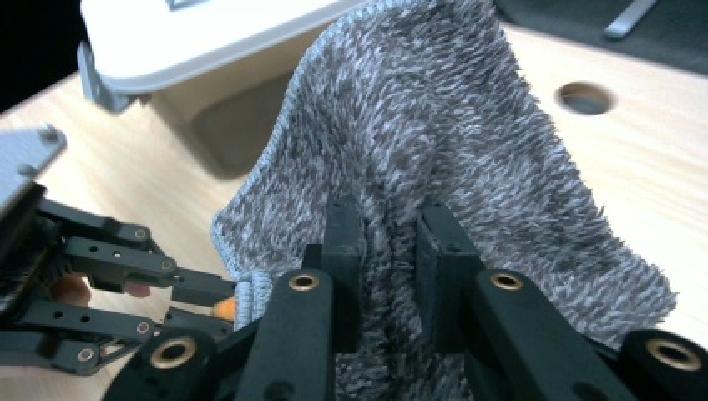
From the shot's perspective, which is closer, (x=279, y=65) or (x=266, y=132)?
(x=279, y=65)

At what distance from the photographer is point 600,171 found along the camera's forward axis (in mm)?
302

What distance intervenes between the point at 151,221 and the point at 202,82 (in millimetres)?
145

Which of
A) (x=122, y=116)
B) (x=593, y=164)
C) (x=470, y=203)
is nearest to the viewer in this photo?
(x=470, y=203)

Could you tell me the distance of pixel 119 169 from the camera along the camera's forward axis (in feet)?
1.21

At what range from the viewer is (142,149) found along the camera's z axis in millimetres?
382

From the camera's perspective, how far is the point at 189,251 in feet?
0.99

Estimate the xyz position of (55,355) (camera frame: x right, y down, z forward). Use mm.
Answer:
(-125, 65, 151)

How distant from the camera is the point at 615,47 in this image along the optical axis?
1.34 metres

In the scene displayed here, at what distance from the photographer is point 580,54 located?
39.2cm

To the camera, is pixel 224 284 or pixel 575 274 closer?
pixel 575 274

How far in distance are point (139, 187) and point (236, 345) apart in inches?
13.53

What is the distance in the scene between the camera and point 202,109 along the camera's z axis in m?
0.27

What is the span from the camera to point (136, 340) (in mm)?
167

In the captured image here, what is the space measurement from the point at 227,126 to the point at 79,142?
22.9cm

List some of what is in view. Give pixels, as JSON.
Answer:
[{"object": "cloth", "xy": [434, 167]}]

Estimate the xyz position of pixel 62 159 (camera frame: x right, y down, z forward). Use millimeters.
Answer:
(-314, -44, 388)

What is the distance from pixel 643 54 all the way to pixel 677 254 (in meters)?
1.44
